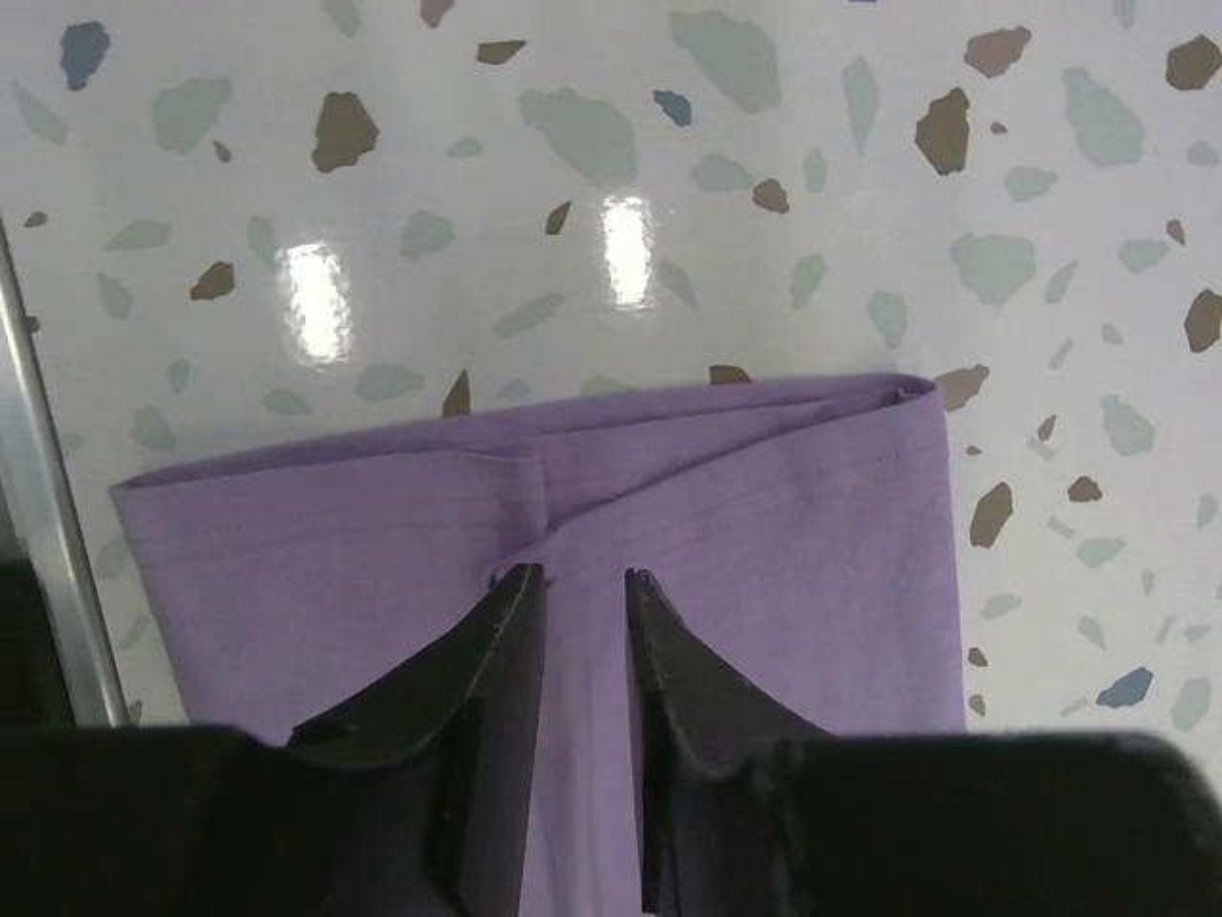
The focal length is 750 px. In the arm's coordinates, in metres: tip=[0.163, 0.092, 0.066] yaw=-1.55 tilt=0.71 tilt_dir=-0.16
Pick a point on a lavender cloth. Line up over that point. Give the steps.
Lavender cloth: at (783, 505)
Where the gripper would land: (558, 524)
Offset right in the image ≈ 0.065 m
Offset up in the image ≈ 0.004 m
Image right, in the arm's axes = (cos(yaw), sin(yaw)) = (cos(-1.55), sin(-1.55)) = (0.021, -1.000)
Image up, in the arm's axes = (-sin(yaw), cos(yaw)) = (1.000, 0.021)
Move = offset right * image right + offset up * image up = 0.065 * (0.021, -1.000) + 0.004 * (1.000, 0.021) = (0.005, -0.065) m
Target = tip + move = (0.163, 0.092) + (0.005, -0.065) = (0.168, 0.027) m
Distance to move = sqrt(0.005^2 + (-0.065)^2) = 0.065 m
Lined up before moving (within 0.02 m)? 0.065 >= 0.02, so no
